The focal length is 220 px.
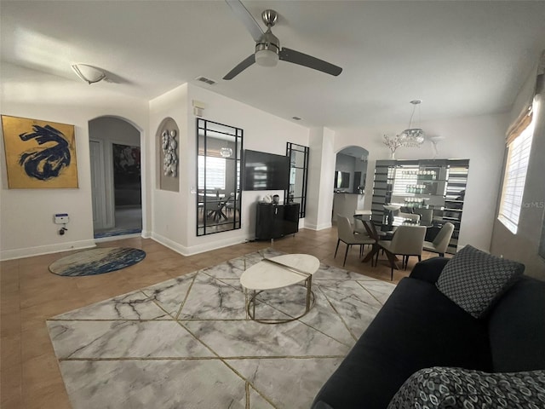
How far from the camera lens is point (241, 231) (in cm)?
472

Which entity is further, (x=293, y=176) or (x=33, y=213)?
(x=293, y=176)

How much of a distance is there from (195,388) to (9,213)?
4.00 meters

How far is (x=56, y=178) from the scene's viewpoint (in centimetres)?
358

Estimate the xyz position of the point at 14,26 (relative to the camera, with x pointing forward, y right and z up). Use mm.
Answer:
(2287, -2660, 1833)

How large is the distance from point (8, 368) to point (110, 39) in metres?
3.09

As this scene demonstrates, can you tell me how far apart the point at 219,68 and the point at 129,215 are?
5.80 m

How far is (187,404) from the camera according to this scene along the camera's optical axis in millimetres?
1336

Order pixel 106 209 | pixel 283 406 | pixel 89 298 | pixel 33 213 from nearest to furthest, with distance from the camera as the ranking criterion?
pixel 283 406
pixel 89 298
pixel 33 213
pixel 106 209

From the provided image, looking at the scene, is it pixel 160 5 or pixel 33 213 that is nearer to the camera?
pixel 160 5

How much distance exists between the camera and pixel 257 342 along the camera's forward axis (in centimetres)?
185

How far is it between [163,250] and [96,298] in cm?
164

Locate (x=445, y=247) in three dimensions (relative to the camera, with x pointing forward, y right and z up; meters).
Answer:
(3.33, 2.61, -0.65)

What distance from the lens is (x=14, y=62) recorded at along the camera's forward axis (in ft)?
10.0

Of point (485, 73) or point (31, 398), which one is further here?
point (485, 73)

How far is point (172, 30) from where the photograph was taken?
2.24 m

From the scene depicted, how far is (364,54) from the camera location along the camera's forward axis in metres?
2.49

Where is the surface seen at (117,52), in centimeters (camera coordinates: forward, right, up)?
(269, -189, 184)

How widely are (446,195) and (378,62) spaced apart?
3531 mm

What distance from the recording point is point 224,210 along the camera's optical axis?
4.41 meters

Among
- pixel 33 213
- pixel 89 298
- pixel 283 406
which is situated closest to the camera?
pixel 283 406

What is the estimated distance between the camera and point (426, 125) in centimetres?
493

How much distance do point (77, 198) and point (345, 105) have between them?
5.06 metres
